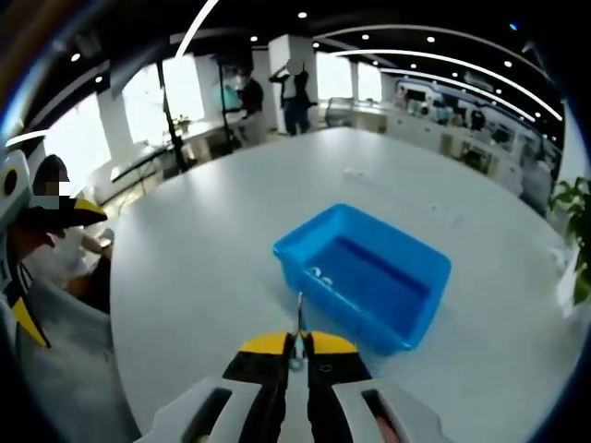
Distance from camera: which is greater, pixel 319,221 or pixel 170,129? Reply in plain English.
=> Pixel 170,129 is further away.
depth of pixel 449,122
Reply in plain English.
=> Somewhere near 2.569 meters.
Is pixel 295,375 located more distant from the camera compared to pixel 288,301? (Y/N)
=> N
